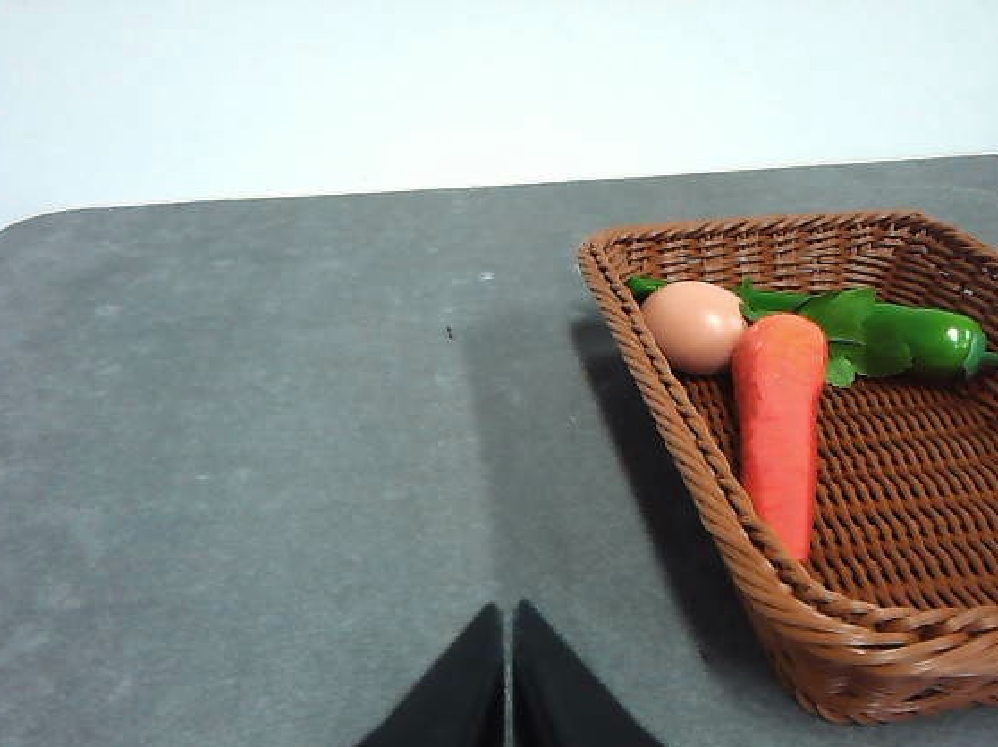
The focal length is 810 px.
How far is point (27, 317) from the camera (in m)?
0.512
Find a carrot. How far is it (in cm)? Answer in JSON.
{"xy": [778, 358], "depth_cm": 33.3}
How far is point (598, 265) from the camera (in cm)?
40.5
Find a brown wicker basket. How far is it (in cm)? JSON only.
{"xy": [938, 617], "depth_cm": 19.1}
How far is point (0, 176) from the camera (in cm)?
66.2
